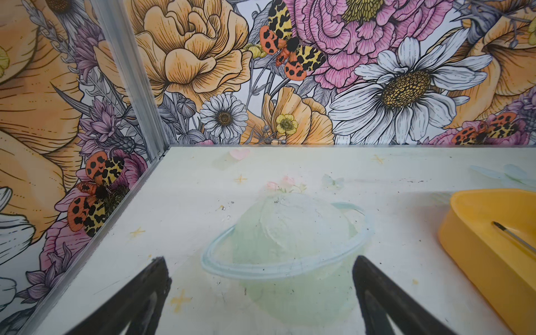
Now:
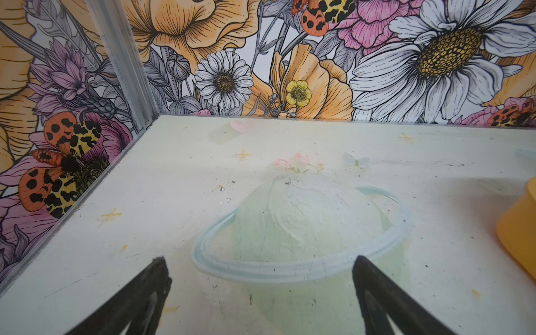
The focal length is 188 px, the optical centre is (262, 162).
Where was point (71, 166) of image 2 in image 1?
[102, 194]
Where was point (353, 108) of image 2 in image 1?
[334, 134]
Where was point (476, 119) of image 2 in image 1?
[441, 139]
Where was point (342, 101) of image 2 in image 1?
[324, 129]
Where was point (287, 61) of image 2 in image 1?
[275, 100]
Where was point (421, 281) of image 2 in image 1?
hidden
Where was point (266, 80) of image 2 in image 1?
[259, 115]
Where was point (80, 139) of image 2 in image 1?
[109, 171]
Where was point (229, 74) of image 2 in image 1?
[228, 111]
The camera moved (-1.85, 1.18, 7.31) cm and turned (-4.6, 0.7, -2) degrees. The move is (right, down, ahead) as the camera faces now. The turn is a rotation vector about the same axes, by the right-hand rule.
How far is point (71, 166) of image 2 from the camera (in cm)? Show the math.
Same point in image 1: (102, 194)
Lens distortion: small
Without the rotation = (102, 194) rotated by (4.6, -0.7, 2) degrees = (99, 173)
Parallax in x = 99 - 71 = 28 px
Pixels from centre = 99 - 262 = -163 px
Depth = (focal length * move right - pixels from centre * move ahead) / parallax = (188 * (-1.85) - (-163) * 7.31) / 28 = (-347.8 - (-1191.53)) / 28 = 843.73 / 28 = 30.1 cm
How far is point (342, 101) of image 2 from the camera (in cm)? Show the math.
Same point in image 1: (324, 129)
Lens distortion: small
Without the rotation = (324, 129) rotated by (4.6, -0.7, 2) degrees = (324, 116)
Parallax in x = 324 - 342 = -18 px
Pixels from centre = 324 - 262 = 62 px
Depth = (focal length * move right - pixels from centre * move ahead) / parallax = (188 * (-1.85) - 62 * 7.31) / (-18) = (-347.8 - 453.22) / (-18) = -801.02 / (-18) = 44.5 cm
